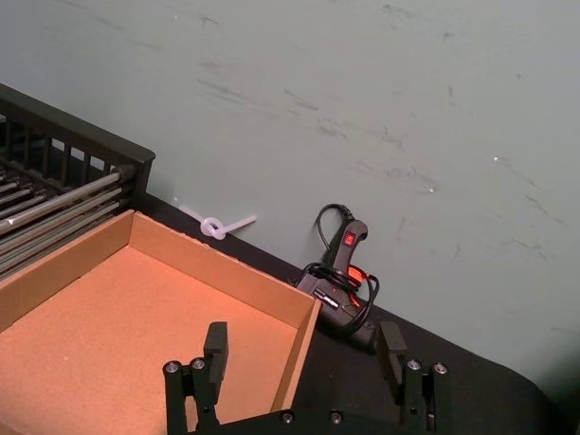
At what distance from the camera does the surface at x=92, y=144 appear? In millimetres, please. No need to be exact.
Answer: About 352 millimeters from the camera.
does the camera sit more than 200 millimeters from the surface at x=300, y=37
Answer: yes
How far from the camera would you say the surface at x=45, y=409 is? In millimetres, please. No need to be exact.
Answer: Looks like 217 millimeters.
